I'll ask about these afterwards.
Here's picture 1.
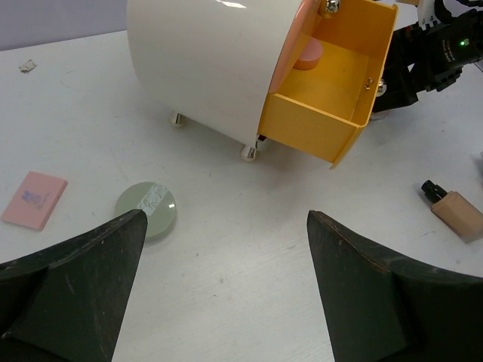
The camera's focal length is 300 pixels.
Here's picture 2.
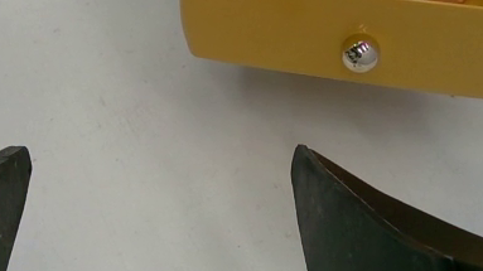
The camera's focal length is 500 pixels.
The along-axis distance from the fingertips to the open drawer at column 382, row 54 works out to 5.2 inches.
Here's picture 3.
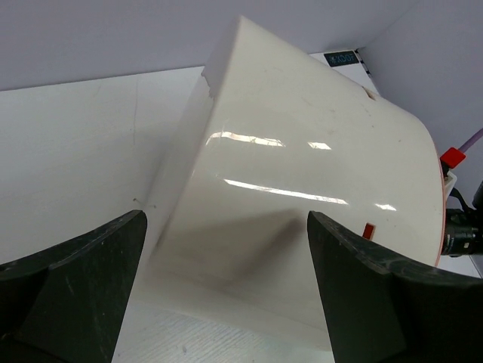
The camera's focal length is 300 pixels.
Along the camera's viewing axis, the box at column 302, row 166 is 5.8 inches out.
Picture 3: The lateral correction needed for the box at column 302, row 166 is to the right.
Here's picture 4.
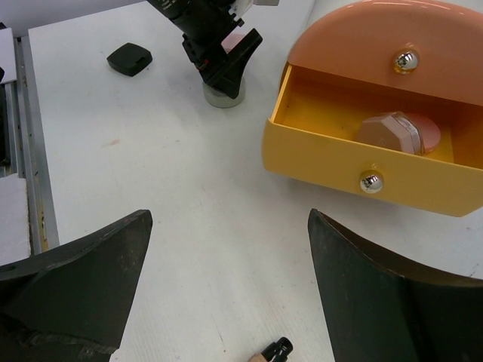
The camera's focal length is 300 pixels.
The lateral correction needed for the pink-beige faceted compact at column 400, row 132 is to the right.
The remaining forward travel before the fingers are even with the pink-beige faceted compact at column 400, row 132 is 5.5 inches.
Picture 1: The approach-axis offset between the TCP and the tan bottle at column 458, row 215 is 5.8 inches.
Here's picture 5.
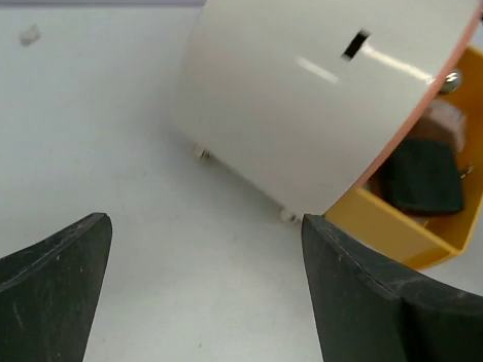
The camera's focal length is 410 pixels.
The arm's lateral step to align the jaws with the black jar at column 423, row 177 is 6.9 inches right.
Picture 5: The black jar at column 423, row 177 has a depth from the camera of 13.3 inches.
